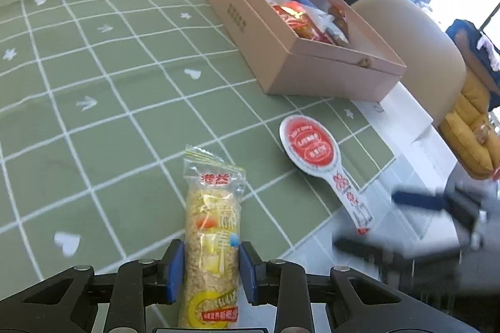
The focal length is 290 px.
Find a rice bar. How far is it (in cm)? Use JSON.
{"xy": [212, 234], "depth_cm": 14.5}
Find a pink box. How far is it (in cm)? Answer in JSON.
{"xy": [297, 38], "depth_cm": 21.5}
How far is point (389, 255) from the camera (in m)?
0.147
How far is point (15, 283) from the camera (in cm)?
13.0
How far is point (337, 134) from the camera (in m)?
0.270
